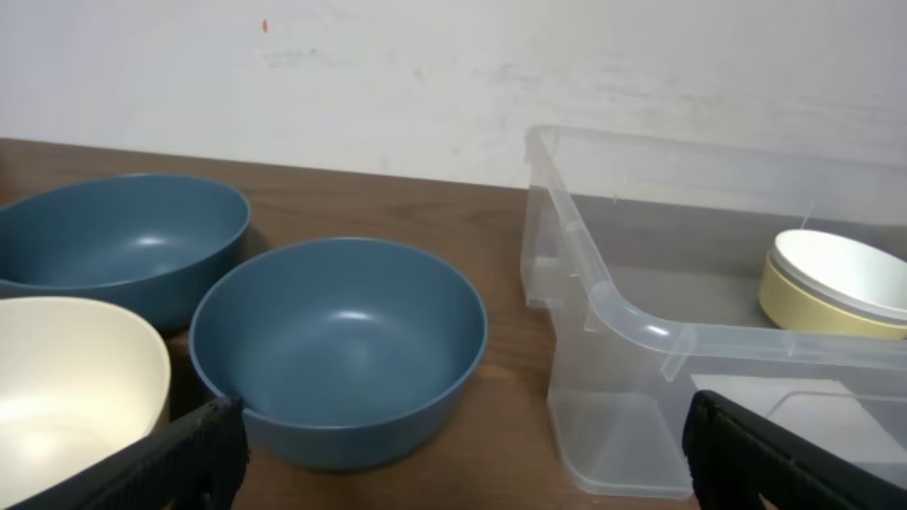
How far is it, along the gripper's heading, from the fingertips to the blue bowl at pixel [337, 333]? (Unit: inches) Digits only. 8.3
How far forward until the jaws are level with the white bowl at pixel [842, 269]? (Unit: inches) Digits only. 10.7
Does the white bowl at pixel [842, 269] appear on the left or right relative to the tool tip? right
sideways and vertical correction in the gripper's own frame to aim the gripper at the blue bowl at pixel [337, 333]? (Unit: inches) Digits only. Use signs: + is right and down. (-3.5, 5.1)
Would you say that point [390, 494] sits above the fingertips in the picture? no
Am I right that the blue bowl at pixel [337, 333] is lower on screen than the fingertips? no
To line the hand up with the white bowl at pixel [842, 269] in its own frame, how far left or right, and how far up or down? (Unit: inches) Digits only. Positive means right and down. (12.8, 4.2)
